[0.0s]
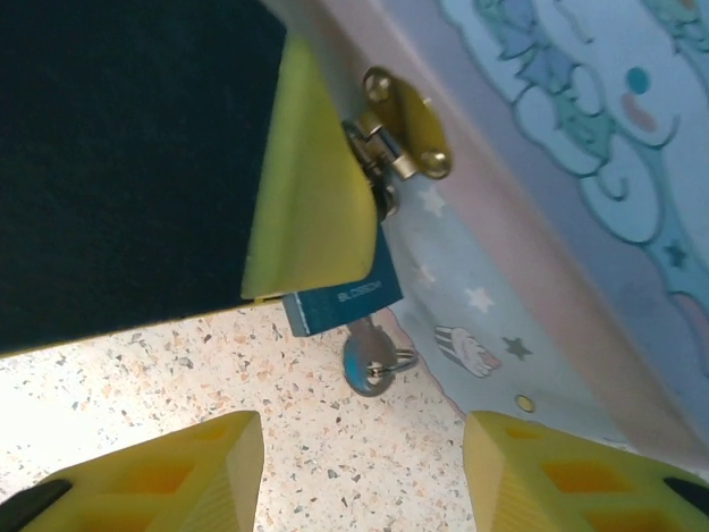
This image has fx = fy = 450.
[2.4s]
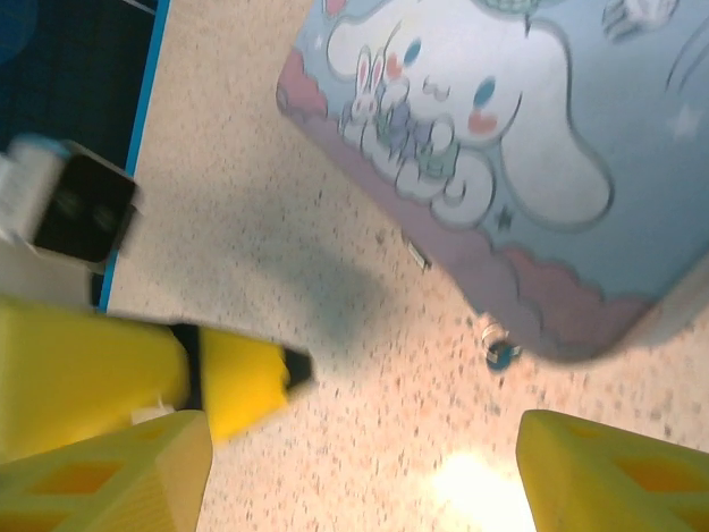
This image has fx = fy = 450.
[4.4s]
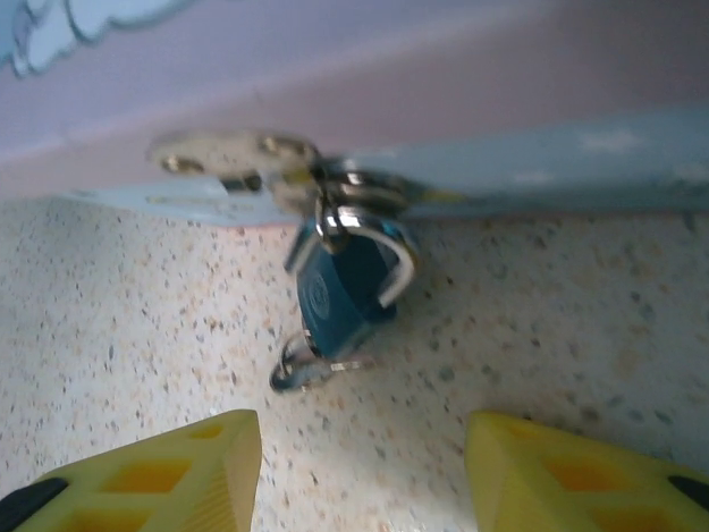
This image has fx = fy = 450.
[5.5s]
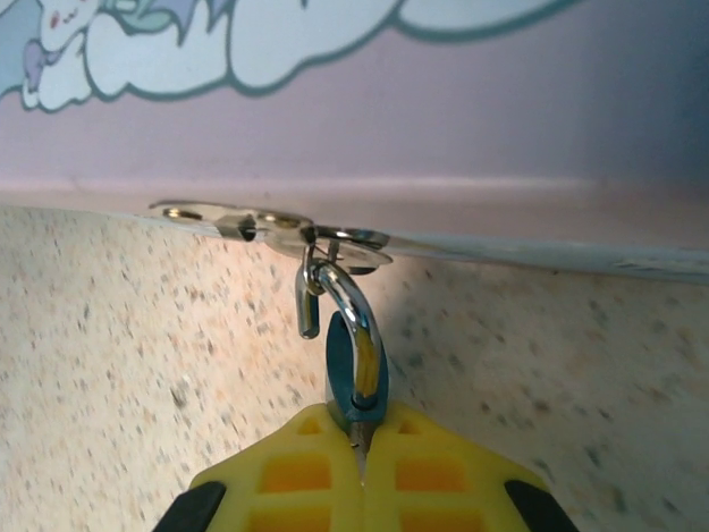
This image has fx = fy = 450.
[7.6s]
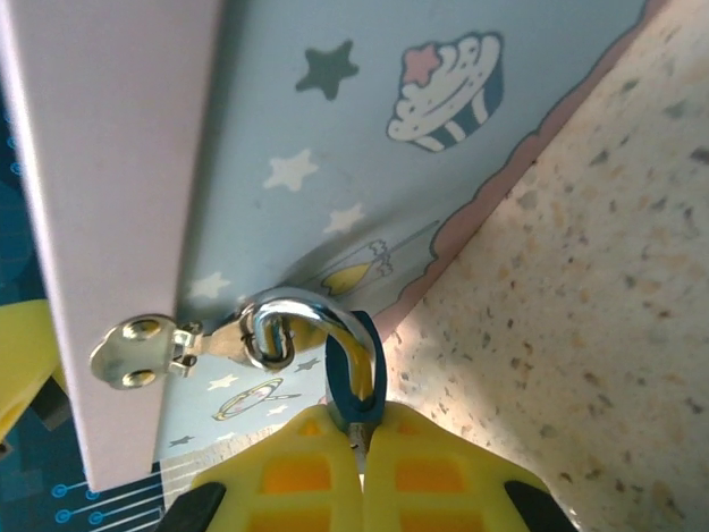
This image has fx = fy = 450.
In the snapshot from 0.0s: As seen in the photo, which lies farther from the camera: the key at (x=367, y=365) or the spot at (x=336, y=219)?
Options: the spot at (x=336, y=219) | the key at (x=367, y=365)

the key at (x=367, y=365)

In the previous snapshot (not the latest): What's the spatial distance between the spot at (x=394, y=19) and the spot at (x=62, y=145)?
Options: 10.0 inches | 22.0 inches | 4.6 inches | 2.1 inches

2.1 inches

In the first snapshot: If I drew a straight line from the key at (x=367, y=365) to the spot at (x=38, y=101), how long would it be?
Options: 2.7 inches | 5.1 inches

2.7 inches

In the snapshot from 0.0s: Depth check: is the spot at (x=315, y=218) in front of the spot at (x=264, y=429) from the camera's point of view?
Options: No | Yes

Yes

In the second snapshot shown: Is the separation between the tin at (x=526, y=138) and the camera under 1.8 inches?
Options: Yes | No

No

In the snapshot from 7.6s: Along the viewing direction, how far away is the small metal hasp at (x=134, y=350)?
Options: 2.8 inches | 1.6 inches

2.8 inches

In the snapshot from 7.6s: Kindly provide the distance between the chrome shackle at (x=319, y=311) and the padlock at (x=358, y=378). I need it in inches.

0.7 inches.

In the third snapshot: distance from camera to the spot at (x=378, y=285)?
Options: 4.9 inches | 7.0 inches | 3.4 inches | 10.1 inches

3.4 inches

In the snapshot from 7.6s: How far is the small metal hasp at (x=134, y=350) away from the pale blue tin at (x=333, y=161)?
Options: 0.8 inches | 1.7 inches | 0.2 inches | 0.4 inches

1.7 inches

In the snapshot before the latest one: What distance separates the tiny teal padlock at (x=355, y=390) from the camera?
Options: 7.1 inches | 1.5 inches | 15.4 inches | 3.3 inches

3.3 inches

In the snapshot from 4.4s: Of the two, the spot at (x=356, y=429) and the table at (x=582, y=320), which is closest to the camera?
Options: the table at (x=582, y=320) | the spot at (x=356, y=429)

the table at (x=582, y=320)

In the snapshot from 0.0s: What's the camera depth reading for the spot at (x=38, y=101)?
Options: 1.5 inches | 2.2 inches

1.5 inches

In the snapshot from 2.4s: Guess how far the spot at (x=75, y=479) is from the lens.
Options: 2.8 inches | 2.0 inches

2.8 inches

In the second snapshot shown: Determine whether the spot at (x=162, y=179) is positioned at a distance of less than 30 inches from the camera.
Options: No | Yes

Yes

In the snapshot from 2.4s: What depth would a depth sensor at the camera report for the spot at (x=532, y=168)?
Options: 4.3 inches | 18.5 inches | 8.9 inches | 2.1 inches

4.3 inches

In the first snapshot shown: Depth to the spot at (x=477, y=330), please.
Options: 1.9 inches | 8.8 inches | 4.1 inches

4.1 inches

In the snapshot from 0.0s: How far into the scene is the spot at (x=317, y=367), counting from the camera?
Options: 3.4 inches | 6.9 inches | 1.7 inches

6.9 inches

